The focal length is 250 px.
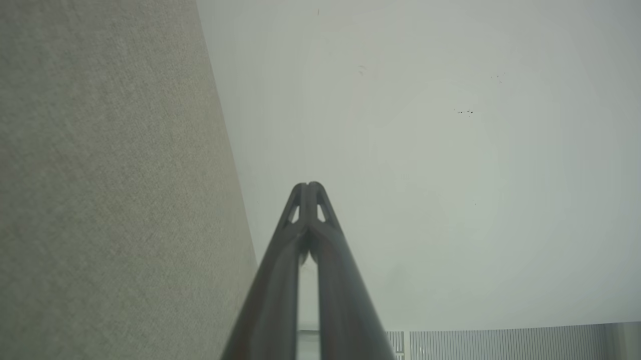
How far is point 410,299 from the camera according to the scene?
38.12 inches

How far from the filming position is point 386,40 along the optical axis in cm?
49.1

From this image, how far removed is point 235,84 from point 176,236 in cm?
40.3

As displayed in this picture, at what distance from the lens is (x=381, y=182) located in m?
0.696

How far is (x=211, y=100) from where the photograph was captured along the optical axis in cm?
31.9

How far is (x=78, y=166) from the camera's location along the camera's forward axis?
137mm

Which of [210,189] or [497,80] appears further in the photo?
[497,80]

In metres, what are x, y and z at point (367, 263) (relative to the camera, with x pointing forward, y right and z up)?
(0.909, 0.186, -0.342)

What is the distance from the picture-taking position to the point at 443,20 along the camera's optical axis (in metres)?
0.471

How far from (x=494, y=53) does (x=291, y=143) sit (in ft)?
1.619

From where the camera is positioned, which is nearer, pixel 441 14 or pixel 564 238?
pixel 441 14

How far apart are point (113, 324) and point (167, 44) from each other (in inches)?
9.20

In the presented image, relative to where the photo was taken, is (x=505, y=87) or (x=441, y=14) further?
(x=505, y=87)

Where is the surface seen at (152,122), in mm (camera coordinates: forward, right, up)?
(201, -137, 42)

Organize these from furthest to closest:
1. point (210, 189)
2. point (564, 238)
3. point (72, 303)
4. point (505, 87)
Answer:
point (564, 238)
point (505, 87)
point (210, 189)
point (72, 303)

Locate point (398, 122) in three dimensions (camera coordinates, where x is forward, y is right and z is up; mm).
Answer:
(593, 197, 121)

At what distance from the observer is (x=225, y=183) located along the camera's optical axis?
1.184ft

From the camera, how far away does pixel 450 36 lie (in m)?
0.487

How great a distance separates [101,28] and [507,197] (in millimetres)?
943

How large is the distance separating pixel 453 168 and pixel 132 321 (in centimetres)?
72.7

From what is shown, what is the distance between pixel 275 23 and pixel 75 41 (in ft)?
1.334

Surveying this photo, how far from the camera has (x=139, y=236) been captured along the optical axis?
0.601 ft

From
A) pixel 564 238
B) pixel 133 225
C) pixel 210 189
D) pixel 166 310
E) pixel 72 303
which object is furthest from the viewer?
pixel 564 238
